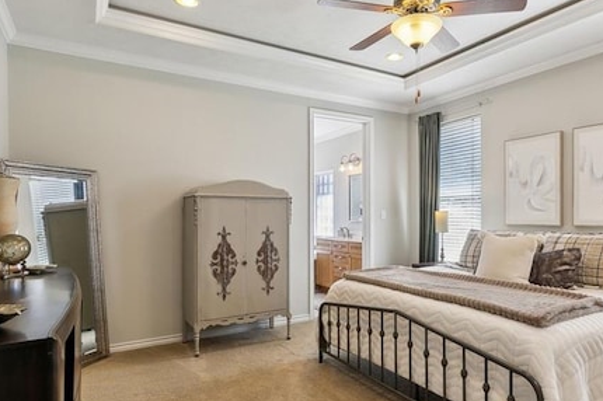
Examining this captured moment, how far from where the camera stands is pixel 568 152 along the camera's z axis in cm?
370

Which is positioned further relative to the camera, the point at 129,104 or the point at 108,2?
the point at 129,104

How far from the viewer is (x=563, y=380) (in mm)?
1735

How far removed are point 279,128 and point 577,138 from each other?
2.94 metres

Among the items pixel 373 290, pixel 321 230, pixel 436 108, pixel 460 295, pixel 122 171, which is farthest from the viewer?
pixel 321 230

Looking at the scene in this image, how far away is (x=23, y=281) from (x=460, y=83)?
14.1 feet

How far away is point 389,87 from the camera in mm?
4795

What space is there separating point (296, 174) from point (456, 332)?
297cm

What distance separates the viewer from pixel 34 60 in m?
3.75

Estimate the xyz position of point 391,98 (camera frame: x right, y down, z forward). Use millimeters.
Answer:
(1136, -1248, 5226)

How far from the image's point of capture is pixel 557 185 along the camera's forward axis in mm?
3751

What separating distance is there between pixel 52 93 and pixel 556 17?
412 cm

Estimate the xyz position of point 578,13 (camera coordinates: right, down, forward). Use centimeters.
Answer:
(207, -139, 306)

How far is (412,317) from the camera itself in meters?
2.49

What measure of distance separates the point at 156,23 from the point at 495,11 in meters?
2.54

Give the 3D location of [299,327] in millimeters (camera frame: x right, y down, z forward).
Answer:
(-10, 1400, 4580)

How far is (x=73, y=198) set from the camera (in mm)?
3686

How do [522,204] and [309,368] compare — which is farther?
[522,204]

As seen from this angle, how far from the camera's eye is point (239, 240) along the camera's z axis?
159 inches

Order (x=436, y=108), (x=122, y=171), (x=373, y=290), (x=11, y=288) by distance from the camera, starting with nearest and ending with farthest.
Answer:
(x=11, y=288) → (x=373, y=290) → (x=122, y=171) → (x=436, y=108)

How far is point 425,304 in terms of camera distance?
2.46 metres

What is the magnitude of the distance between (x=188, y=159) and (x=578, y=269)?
3.56m

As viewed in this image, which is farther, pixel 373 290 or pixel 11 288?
pixel 373 290
